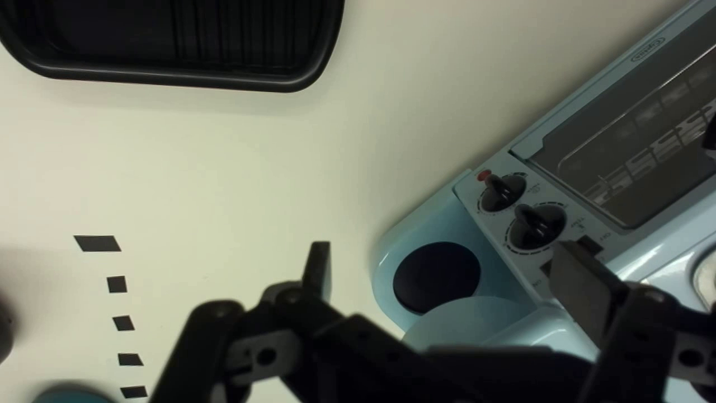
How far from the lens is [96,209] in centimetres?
38.2

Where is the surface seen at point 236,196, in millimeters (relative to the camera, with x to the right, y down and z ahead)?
(-117, -6, 386)

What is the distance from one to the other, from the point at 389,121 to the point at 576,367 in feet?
0.98

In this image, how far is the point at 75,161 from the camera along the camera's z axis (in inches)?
14.25

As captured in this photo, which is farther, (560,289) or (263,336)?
(560,289)

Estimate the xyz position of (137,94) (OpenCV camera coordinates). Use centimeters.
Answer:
(-18.6, -9.0, 34.3)

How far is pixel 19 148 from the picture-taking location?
0.35m

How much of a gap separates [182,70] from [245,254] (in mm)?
182

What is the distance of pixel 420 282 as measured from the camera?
389 millimetres

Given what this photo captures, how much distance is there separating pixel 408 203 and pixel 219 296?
22.0 cm

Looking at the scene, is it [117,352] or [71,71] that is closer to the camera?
[71,71]

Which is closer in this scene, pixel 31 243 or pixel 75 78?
pixel 75 78

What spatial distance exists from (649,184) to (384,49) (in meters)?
0.21

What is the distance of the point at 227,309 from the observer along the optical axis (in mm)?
108

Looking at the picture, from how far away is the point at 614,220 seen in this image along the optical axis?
227 millimetres

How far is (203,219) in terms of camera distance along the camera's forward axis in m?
0.39

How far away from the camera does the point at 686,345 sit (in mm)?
112
